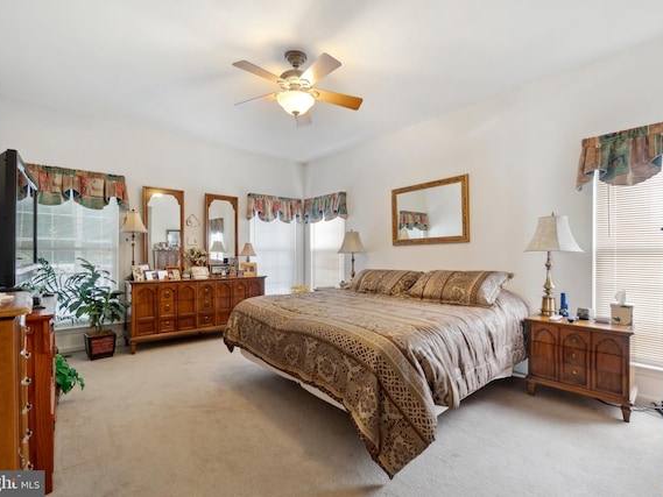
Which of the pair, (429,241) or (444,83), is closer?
(444,83)

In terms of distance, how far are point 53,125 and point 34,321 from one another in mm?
3269

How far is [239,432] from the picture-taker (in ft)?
7.31

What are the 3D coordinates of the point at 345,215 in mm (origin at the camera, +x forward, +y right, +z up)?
(5114, 212, 489)

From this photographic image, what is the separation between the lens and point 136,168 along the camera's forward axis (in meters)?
4.42

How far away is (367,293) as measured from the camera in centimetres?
381

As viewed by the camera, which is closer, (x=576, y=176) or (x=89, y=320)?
(x=576, y=176)

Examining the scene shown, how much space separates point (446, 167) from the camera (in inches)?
152

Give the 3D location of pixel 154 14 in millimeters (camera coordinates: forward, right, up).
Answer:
(2247, -1153, 1527)

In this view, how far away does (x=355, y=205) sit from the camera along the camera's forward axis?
16.5 feet

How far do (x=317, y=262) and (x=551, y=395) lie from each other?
148 inches

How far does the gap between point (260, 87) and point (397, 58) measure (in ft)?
4.25

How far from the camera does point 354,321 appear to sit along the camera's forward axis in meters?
2.27

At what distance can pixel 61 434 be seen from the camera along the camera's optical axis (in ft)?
7.18

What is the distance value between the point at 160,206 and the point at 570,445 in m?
4.82

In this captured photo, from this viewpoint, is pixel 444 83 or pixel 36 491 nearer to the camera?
pixel 36 491

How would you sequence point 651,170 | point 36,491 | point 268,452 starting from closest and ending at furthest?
point 36,491 < point 268,452 < point 651,170

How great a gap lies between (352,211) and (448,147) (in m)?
1.71

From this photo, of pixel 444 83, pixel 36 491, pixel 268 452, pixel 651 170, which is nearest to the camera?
pixel 36 491

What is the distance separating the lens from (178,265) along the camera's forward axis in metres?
4.65

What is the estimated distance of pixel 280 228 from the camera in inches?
228

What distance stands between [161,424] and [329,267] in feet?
11.5

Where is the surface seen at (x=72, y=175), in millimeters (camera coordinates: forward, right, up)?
(3948, -2948, 838)
